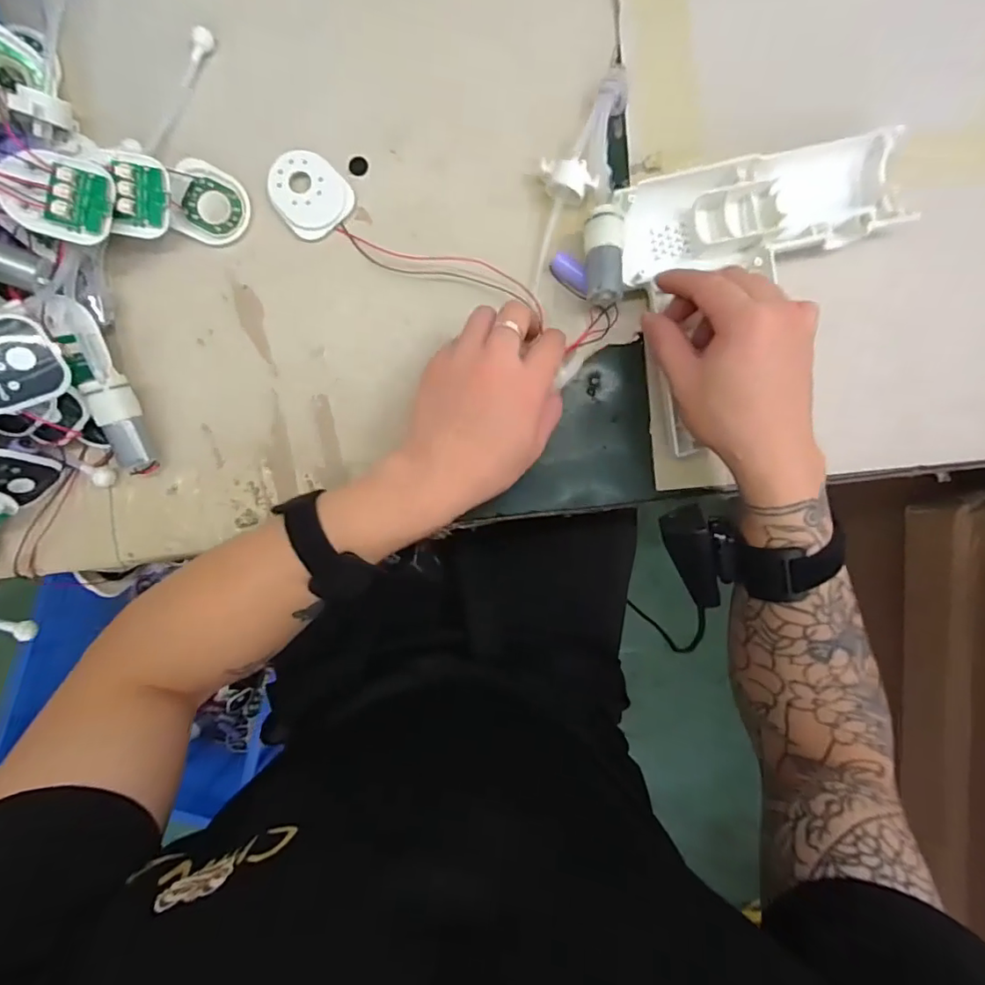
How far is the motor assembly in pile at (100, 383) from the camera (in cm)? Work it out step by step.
Opposite edges: (57, 294), (146, 473)
True size ≈ 13.1 cm
Apparent size = √((146 - 57)² + (473 - 294)²) = 200 px
Focal length ≈ 520 px
Depth = focal length × true size / apparent size = 520 × 13.1 / 200 = 34.1 cm
